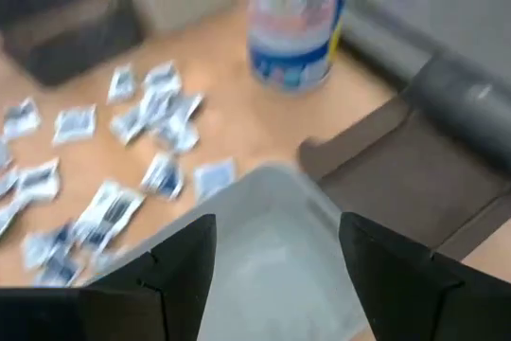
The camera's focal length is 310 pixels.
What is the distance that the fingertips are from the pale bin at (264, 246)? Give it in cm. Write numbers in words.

Nineteen centimetres.

